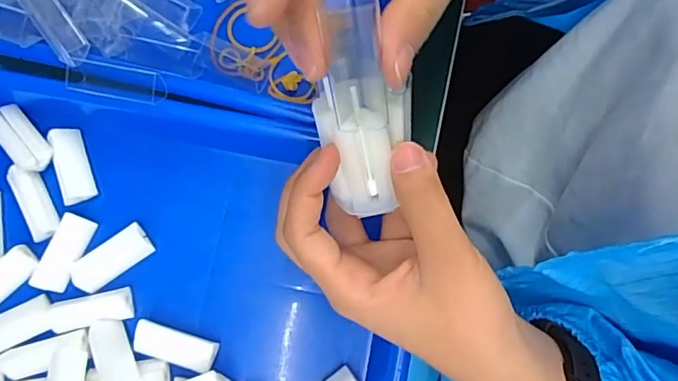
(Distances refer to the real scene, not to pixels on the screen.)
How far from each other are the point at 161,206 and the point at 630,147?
26.5 centimetres

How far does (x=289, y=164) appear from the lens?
322 mm

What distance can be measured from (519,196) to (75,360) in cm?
30.5

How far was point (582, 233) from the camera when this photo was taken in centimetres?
28.8

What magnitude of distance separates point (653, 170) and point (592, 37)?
10.2 cm

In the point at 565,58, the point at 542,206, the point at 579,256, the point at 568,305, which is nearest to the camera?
the point at 579,256

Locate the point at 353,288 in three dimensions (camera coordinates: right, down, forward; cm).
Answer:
(0.6, 4.3, 22.2)

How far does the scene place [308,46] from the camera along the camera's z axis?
0.588ft

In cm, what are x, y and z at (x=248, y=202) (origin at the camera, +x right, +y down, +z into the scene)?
(-5.6, 0.7, 31.6)

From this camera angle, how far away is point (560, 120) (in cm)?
33.2

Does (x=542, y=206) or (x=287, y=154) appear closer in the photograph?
(x=287, y=154)

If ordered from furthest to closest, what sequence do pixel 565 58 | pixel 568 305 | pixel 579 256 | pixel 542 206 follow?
pixel 542 206 → pixel 565 58 → pixel 568 305 → pixel 579 256

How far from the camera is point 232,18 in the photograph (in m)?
0.340

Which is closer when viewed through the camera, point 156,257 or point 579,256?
point 579,256

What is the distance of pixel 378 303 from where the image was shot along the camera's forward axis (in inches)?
8.68

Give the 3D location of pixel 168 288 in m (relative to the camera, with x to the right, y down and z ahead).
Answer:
(-0.103, 0.059, 0.308)

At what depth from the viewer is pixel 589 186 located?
0.967 feet

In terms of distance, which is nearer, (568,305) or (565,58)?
(568,305)

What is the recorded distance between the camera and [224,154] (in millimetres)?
323

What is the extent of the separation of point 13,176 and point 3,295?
0.070m

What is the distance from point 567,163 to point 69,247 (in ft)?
1.039

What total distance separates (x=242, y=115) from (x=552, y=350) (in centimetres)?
21.0

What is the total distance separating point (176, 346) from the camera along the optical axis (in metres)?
0.289
